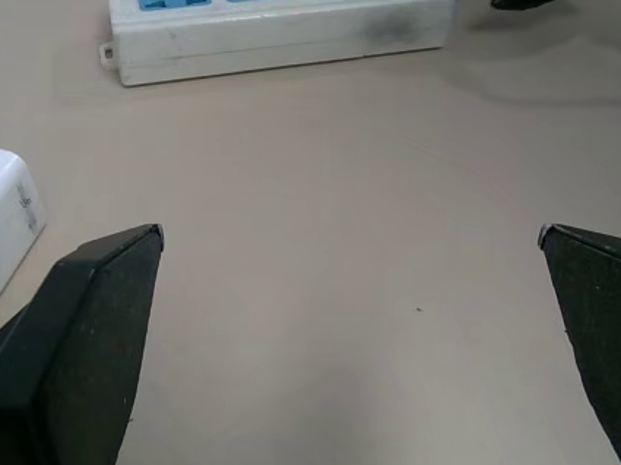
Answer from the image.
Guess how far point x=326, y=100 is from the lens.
28.0 cm
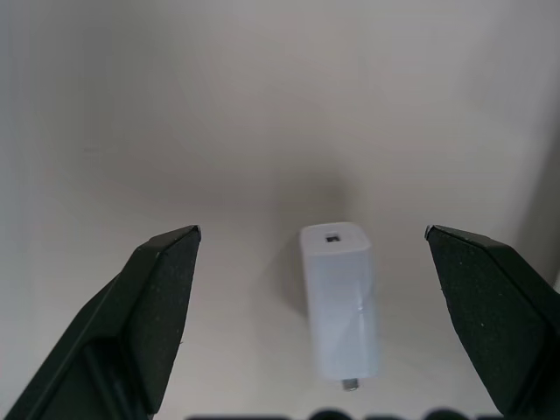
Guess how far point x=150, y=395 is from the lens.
6.7 cm
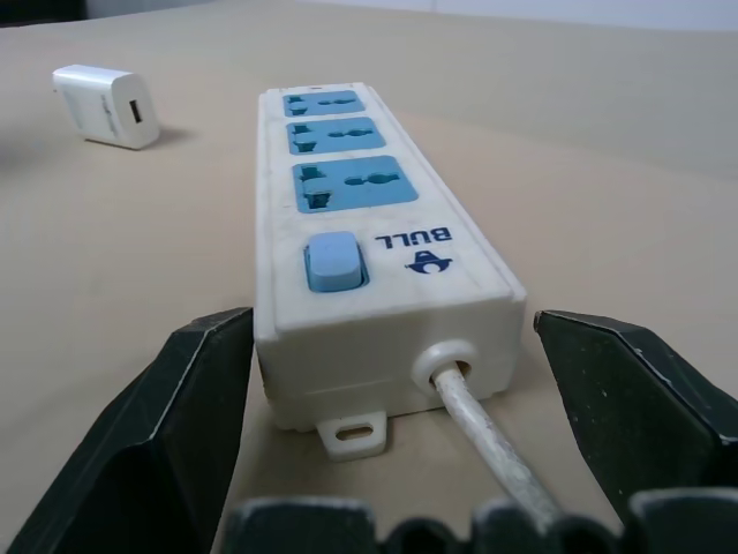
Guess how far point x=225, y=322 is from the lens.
8.7 cm
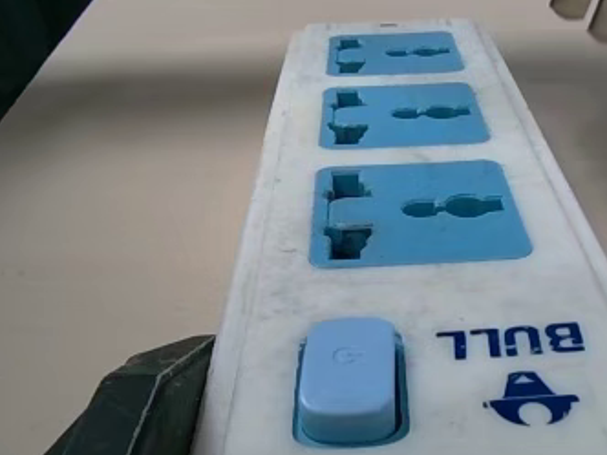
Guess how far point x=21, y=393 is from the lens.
14.4 cm
